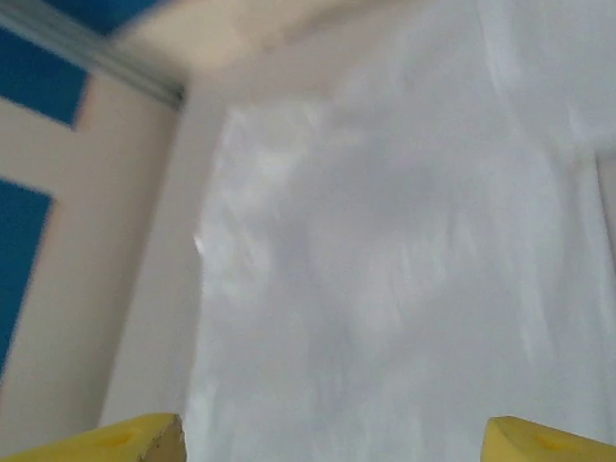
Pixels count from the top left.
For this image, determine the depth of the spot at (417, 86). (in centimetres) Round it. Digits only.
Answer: 50
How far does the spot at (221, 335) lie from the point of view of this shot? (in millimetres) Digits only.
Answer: 594
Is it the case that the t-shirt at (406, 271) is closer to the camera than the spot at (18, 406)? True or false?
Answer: true
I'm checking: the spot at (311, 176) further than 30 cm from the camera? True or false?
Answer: true
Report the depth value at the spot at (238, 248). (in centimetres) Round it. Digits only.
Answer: 62
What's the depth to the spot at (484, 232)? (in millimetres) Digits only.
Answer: 399
